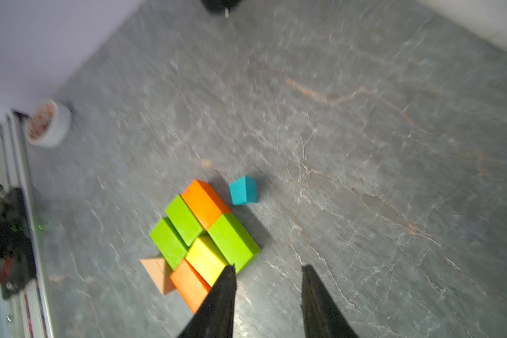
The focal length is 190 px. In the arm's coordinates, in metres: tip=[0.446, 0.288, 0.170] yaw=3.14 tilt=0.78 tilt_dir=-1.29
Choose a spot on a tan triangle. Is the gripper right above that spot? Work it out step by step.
Tan triangle: at (156, 273)
Going straight down, the gripper lands at: (299, 247)
Error right in the picture ≈ -0.180 m
Error up in the picture ≈ -0.032 m
Picture right, in the arm's axes = (cos(yaw), sin(yaw)) = (cos(3.14), sin(3.14)) = (-1.000, 0.002)
Picture up, in the arm's axes = (-sin(yaw), cos(yaw)) = (-0.002, -1.000)
Move = error right · picture right + error up · picture up = -0.180 · (-1.000, 0.002) + (-0.032) · (-0.002, -1.000) = (0.180, 0.032) m
New position = tip + move = (0.446, 0.288) + (0.180, 0.032) = (0.626, 0.320) m
Distance to move = √(0.180² + 0.032²) = 0.183 m
Lined up (within 0.02 m)? 0.183 ≥ 0.02, so no
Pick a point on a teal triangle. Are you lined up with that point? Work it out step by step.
Teal triangle: at (242, 190)
Going straight down, the gripper lands at: (299, 247)
Error right in the picture ≈ -0.063 m
Error up in the picture ≈ 0.063 m
Picture right, in the arm's axes = (cos(yaw), sin(yaw)) = (cos(3.14), sin(3.14)) = (-1.000, 0.002)
Picture up, in the arm's axes = (-sin(yaw), cos(yaw)) = (-0.002, -1.000)
Move = error right · picture right + error up · picture up = -0.063 · (-1.000, 0.002) + 0.063 · (-0.002, -1.000) = (0.063, -0.063) m
New position = tip + move = (0.446, 0.288) + (0.063, -0.063) = (0.509, 0.225) m
Distance to move = √(0.063² + (-0.063)²) = 0.089 m
Lined up (within 0.02 m)? 0.089 ≥ 0.02, so no
